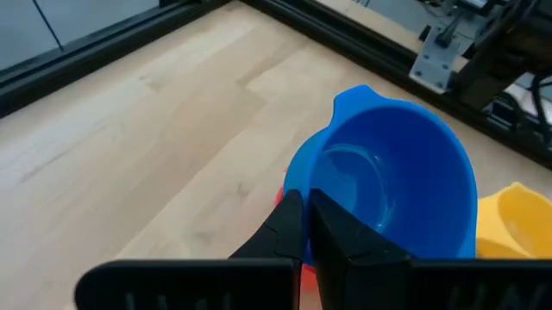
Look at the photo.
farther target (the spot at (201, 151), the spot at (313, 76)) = spot at (313, 76)
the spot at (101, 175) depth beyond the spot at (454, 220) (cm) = 10.3
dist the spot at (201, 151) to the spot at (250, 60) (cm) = 15.1
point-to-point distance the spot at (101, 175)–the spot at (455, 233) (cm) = 24.2
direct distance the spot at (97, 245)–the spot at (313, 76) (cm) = 28.9
